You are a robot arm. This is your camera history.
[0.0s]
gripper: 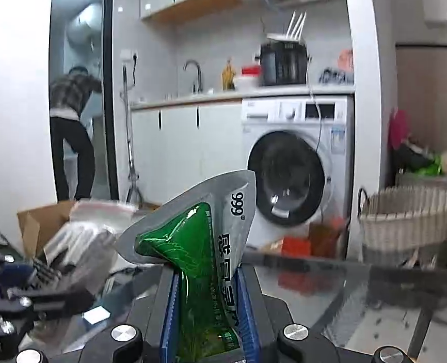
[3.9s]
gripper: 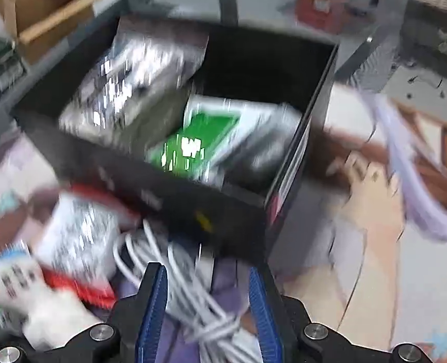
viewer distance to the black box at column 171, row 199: 0.15 m.
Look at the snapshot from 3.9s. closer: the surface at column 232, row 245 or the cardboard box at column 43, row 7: The surface at column 232, row 245.
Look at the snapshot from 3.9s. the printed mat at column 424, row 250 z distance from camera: 0.16 m.
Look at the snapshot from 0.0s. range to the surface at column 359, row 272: 0.59 m.
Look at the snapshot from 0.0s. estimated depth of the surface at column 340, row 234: 1.41 m.
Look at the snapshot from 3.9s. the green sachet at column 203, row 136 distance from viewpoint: 0.19 m.
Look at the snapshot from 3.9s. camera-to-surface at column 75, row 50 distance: 0.20 m.
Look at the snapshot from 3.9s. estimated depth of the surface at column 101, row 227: 0.17 m.
